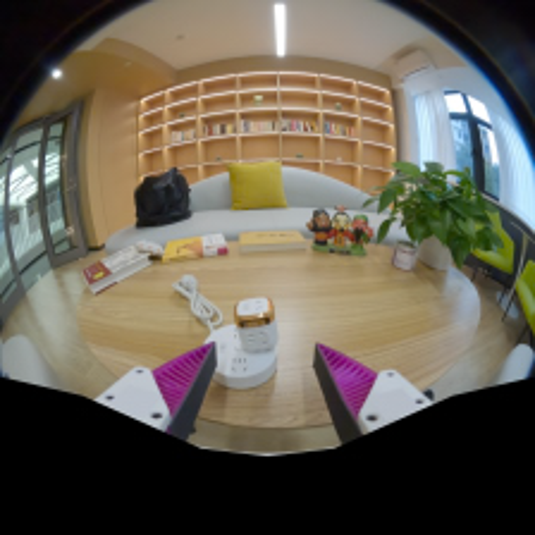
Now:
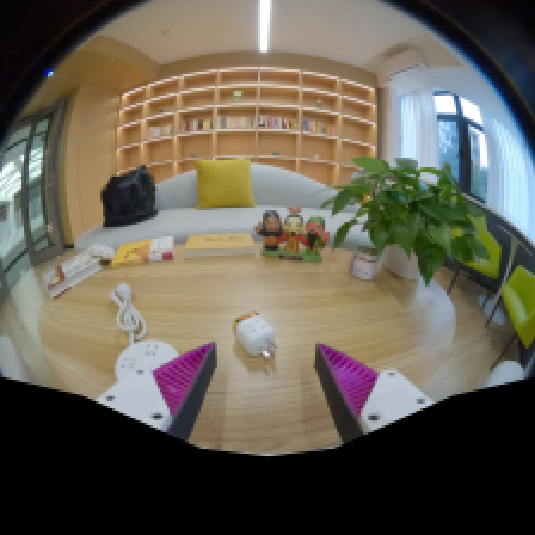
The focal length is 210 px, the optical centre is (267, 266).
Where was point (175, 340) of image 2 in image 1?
hidden
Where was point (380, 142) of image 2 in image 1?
[399, 143]
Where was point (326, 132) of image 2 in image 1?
[346, 134]
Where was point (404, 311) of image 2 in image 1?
[439, 295]
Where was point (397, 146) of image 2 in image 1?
[415, 147]
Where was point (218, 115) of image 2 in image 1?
[241, 120]
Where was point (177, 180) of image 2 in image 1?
[210, 182]
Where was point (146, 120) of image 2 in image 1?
[168, 125]
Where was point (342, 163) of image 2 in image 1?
[364, 165]
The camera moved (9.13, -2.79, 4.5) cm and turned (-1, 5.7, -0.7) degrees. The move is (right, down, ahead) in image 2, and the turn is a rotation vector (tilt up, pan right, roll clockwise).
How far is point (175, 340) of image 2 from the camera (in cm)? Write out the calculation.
In image 1: hidden, so can't triangulate
Estimated depth ≈ 29.9 cm
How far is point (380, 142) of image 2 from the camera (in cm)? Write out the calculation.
In image 1: (399, 143)
Lens distortion: too large to triangulate
Estimated depth ≈ 235.7 cm
